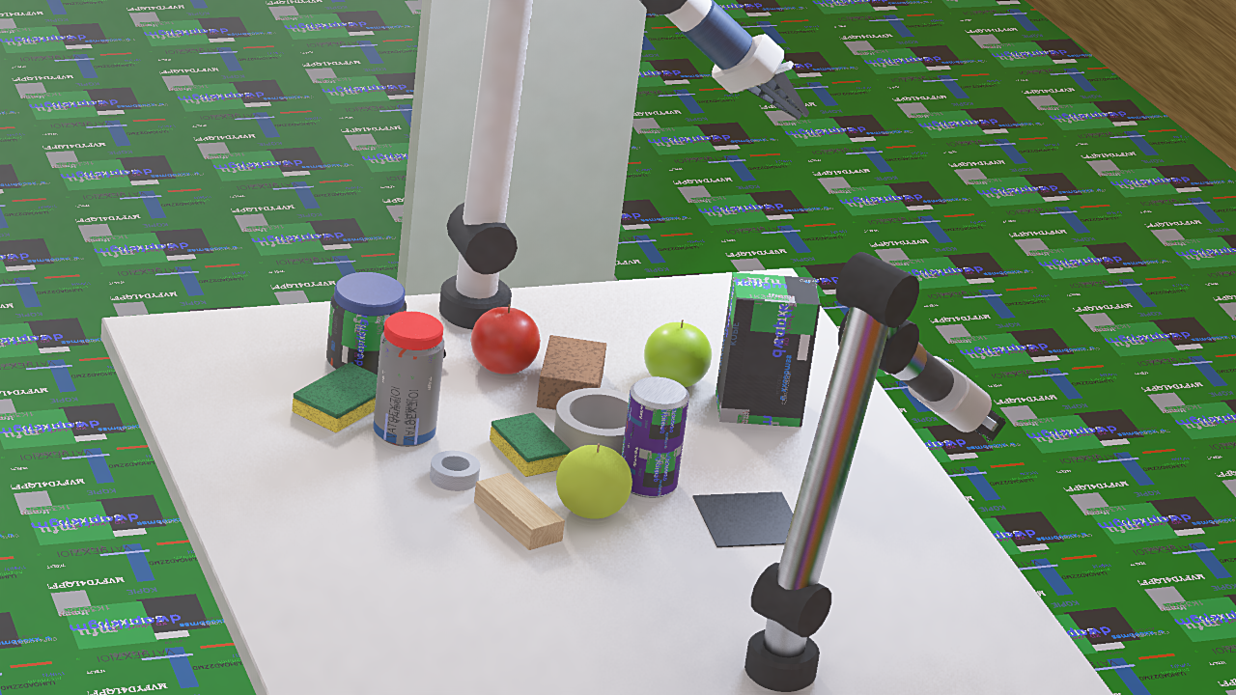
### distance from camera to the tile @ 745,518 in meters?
About 4.19 m

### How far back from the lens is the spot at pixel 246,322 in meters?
About 4.46 m

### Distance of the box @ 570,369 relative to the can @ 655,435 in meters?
About 0.22 m

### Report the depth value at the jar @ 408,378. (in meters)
About 4.20 m

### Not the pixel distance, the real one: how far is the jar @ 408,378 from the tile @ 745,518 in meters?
About 0.40 m

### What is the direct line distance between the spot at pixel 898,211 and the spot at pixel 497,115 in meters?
About 2.59 m

